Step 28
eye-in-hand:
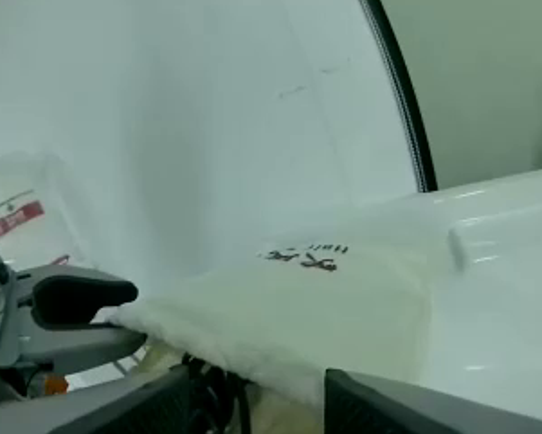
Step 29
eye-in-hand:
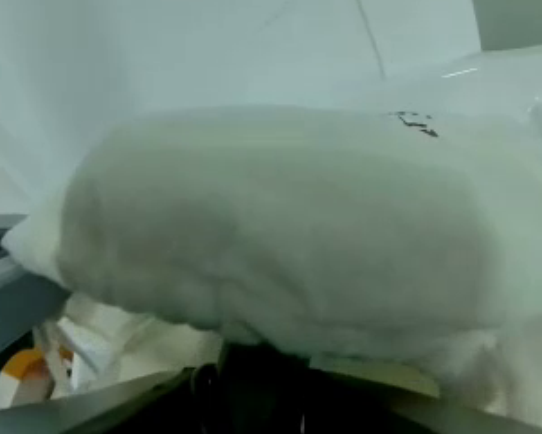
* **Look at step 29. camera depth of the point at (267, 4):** 22.5cm
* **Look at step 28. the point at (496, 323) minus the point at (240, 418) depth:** 4.9cm
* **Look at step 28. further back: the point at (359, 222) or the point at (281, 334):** The point at (359, 222)
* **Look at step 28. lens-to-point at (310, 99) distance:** 37.0cm
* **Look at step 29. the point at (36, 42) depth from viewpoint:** 31.3cm
